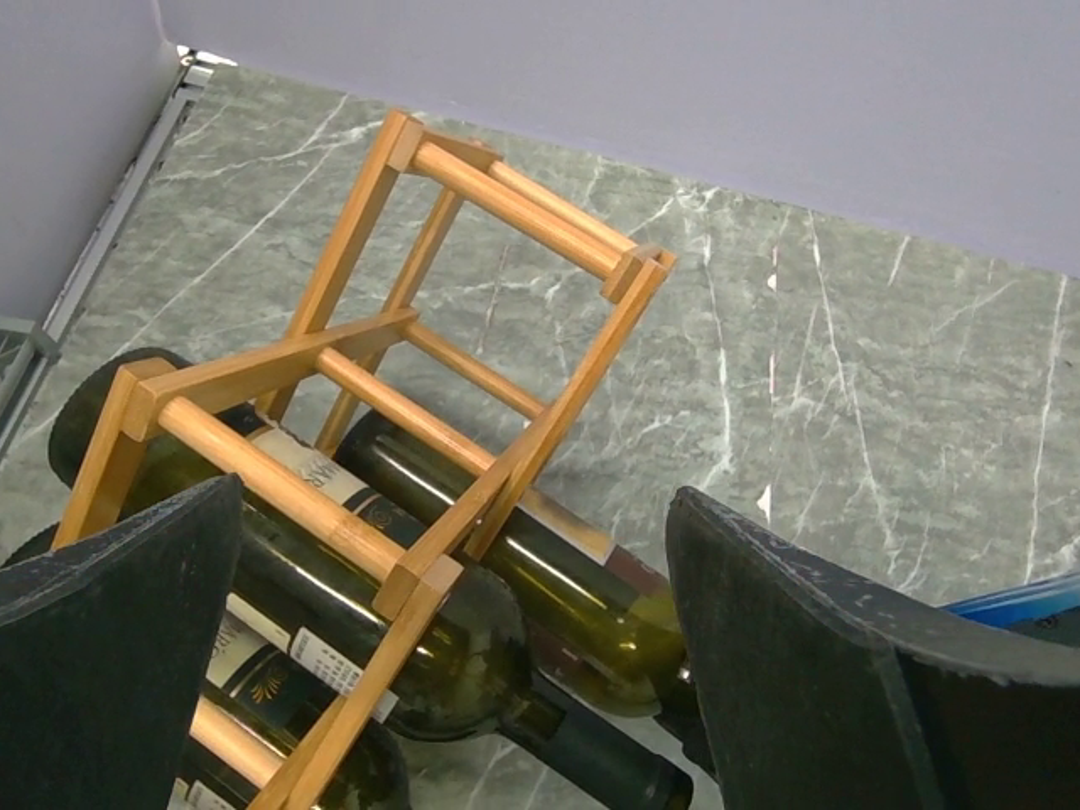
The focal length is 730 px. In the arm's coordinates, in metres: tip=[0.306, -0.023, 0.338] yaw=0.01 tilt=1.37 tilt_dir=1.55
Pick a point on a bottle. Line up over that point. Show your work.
Bottle: pixel (471, 691)
Spot straight below the gripper: (419, 591)
Offset right in the image ≈ 0.028 m
Offset up in the image ≈ -0.019 m
Image right, in the arm's axes = (cos(yaw), sin(yaw)) = (cos(0.01), sin(0.01)) = (1.000, 0.010)
Image up, in the arm's axes = (-sin(yaw), cos(yaw)) = (-0.010, 1.000)
Move = offset right × image right + offset up × image up = 0.028 × (1.000, 0.010) + (-0.019) × (-0.010, 1.000) = (0.028, -0.019) m
New position = tip + move = (0.306, -0.023) + (0.028, -0.019) = (0.334, -0.042) m
Distance to move = √(0.028² + (-0.019)²) = 0.034 m
Lined up already (within 0.02 m)? 0.034 ≥ 0.02, so no
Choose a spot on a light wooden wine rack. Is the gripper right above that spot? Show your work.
Light wooden wine rack: pixel (164, 397)
Spot straight below the gripper: (419, 591)
Offset right in the image ≈ -0.086 m
Offset up in the image ≈ 0.060 m
Image right, in the arm's axes = (cos(yaw), sin(yaw)) = (cos(0.01), sin(0.01)) = (1.000, 0.010)
Image up, in the arm's axes = (-sin(yaw), cos(yaw)) = (-0.010, 1.000)
Move = offset right × image right + offset up × image up = -0.086 × (1.000, 0.010) + 0.060 × (-0.010, 1.000) = (-0.087, 0.059) m
New position = tip + move = (0.306, -0.023) + (-0.087, 0.059) = (0.219, 0.036) m
Distance to move = √((-0.087)² + 0.059²) = 0.105 m
Lined up (within 0.02 m)? 0.105 ≥ 0.02, so no
